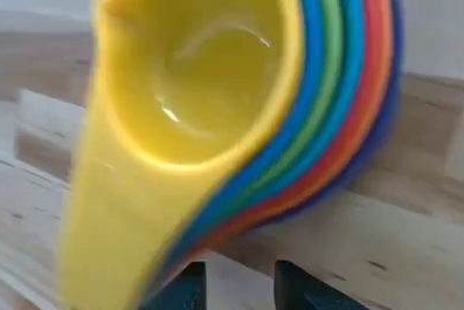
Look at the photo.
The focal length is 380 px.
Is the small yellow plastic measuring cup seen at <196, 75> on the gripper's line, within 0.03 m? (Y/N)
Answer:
N
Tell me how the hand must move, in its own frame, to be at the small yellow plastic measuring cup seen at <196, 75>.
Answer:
0.014 m to the left, 0.054 m up and 0.015 m forward
